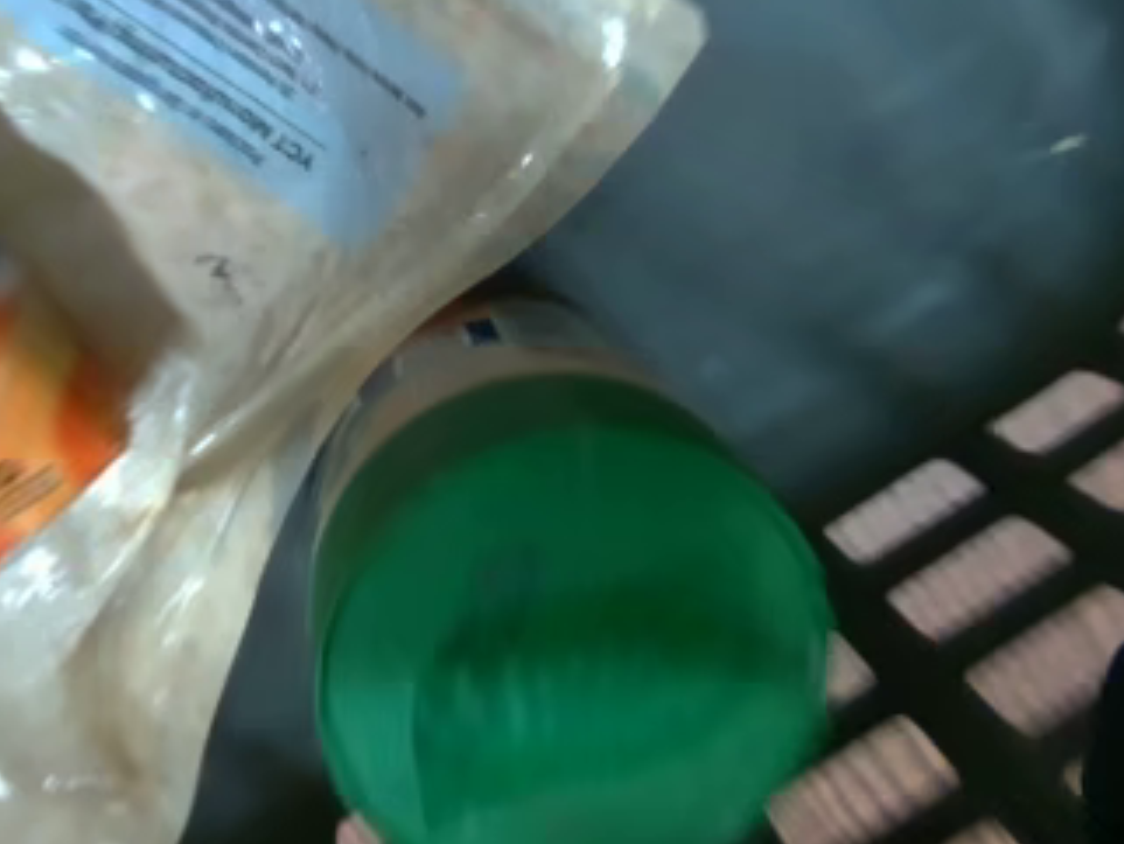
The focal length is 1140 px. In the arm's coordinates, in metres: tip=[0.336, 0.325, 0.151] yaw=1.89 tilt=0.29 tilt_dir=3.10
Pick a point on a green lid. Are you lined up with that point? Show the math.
Green lid: at (569, 604)
Going straight down, the gripper lands at: (394, 523)
Gap right in the image ≈ 0.020 m
Gap up in the image ≈ -0.008 m
Image right, in the arm's axes = (cos(yaw), sin(yaw)) = (cos(1.89), sin(1.89)) = (-0.314, 0.949)
Image up, in the arm's axes = (-sin(yaw), cos(yaw)) = (-0.949, -0.314)
Move = gap right × image right + gap up × image up = 0.020 × (-0.314, 0.949) + (-0.008) × (-0.949, -0.314) = (0.001, 0.021) m
Goal = tip + move = (0.336, 0.325) + (0.001, 0.021) = (0.337, 0.346) m
Length of the move = √(0.001² + 0.021²) = 0.021 m
Lined up (within 0.02 m)? 0.021 ≥ 0.02, so no
